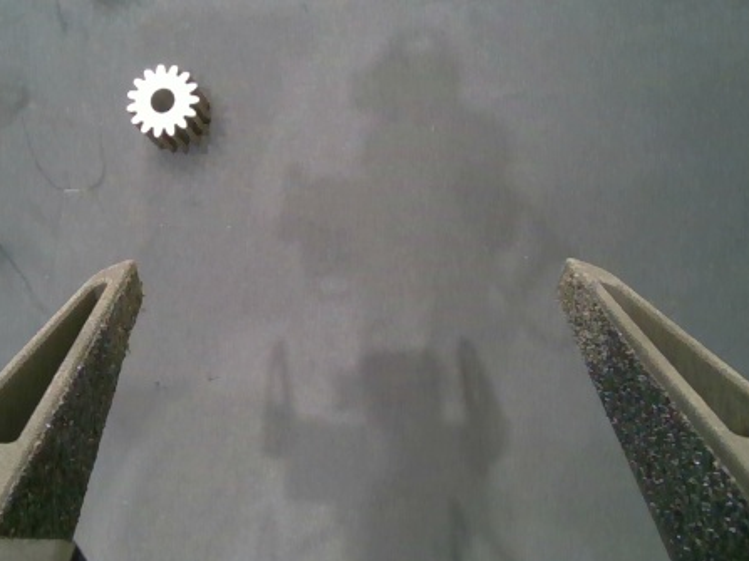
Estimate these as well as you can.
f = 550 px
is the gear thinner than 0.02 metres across no
